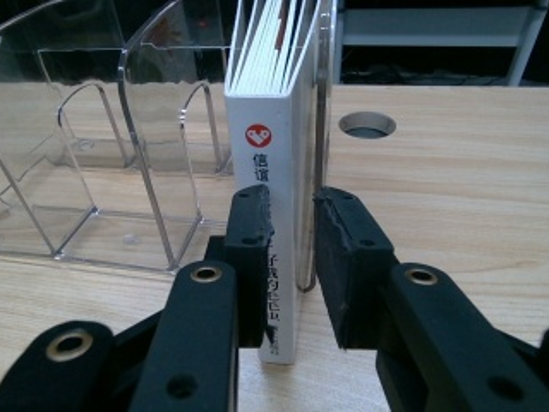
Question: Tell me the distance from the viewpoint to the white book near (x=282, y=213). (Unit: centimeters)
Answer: approx. 10.7 centimeters

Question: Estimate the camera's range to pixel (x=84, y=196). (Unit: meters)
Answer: approx. 0.247 meters

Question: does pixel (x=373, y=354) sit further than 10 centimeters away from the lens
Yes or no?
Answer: yes

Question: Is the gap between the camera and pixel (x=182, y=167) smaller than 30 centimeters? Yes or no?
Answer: yes

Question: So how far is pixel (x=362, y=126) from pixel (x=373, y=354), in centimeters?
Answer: approx. 22.2 centimeters

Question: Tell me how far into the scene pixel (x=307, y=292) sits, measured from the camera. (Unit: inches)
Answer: approx. 8.1 inches

